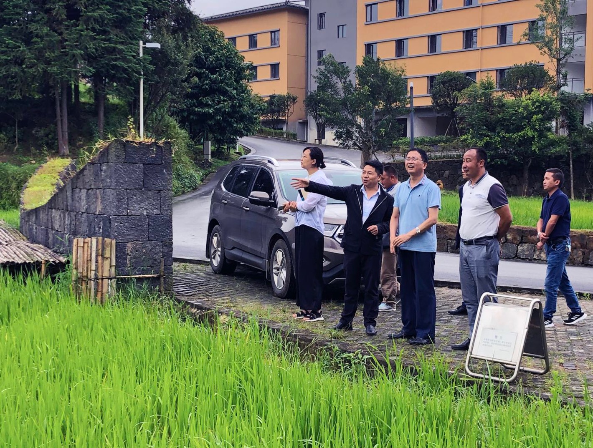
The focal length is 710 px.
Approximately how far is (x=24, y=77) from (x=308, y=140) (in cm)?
3867

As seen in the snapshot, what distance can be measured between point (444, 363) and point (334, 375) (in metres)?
1.35

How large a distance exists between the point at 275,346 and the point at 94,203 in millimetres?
4633

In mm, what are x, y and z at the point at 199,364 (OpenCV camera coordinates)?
(-635, 925, 4664)

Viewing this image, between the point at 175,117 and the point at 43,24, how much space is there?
13.1 metres

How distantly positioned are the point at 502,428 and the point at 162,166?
6719 mm

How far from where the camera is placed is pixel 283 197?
10.2 metres

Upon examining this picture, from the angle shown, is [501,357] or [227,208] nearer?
[501,357]

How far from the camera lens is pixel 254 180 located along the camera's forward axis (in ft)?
36.6

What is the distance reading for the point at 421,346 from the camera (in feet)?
23.3

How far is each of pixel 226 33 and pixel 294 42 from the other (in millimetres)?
9997

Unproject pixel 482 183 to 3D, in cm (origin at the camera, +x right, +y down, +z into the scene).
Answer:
(177, -38, 677)

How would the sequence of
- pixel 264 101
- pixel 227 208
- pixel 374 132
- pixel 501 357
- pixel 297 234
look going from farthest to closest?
pixel 264 101, pixel 374 132, pixel 227 208, pixel 297 234, pixel 501 357

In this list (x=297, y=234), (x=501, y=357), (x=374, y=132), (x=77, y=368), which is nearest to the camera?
(x=77, y=368)

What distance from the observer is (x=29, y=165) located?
2939 centimetres

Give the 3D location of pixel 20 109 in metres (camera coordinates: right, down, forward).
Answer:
(-13.49, -5.63, 34.75)

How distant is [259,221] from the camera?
1056 cm

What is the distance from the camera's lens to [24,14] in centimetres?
3183

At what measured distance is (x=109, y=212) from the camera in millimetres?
9148

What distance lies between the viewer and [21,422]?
3.75m

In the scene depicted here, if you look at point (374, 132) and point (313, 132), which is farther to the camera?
point (313, 132)

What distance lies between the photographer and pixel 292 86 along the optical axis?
7162cm
